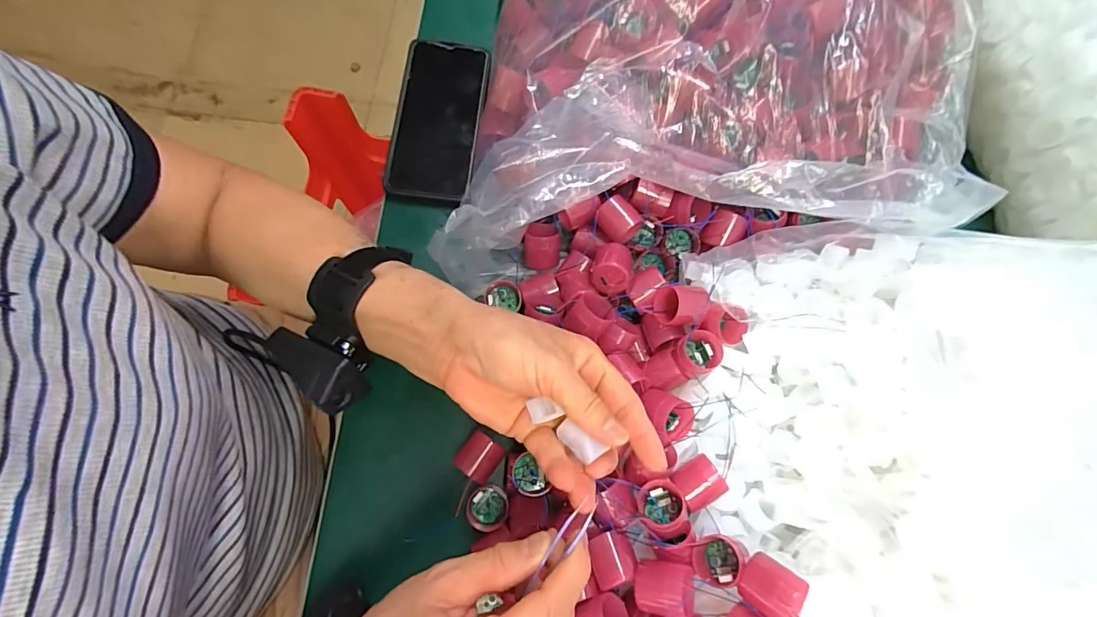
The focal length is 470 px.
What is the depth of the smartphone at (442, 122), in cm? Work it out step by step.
Edge pixels: (449, 42), (420, 200)
Actual size across the line of sight ≈ 14.6 cm
Apparent size = √((449 − 420)² + (200 − 42)²) = 161 px
Distance = focal length × actual size / apparent size = 470 × 14.6 / 161 = 42.6 cm
